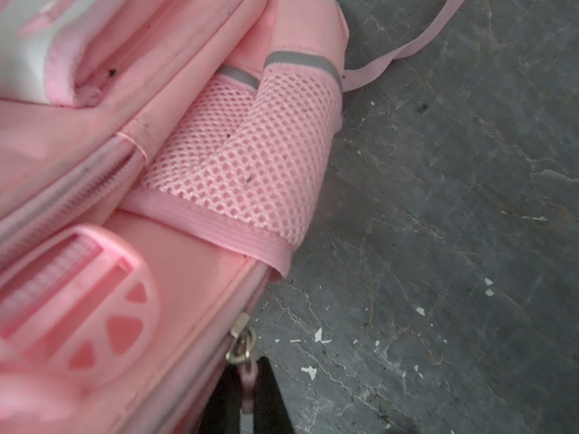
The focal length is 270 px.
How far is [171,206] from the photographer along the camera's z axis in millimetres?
80

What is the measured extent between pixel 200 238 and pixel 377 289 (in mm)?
162

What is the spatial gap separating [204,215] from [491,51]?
0.868 feet

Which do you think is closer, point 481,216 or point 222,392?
point 222,392

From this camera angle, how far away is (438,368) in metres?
0.212

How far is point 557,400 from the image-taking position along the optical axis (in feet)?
0.735

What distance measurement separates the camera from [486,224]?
0.224m

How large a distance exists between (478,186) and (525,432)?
165mm

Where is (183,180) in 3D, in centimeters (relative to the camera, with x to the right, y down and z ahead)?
(-3.6, -1.2, 8.4)

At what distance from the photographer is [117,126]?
0.075m

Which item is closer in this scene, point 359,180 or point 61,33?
point 61,33

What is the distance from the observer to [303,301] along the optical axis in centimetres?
19.9

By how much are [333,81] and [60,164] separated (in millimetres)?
109

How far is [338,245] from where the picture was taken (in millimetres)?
206

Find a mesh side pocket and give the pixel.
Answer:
(251, 163)

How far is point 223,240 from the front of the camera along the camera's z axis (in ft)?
0.264

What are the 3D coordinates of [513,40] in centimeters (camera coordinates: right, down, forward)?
(16.9, -12.8, 23.8)

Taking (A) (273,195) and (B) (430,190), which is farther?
(B) (430,190)
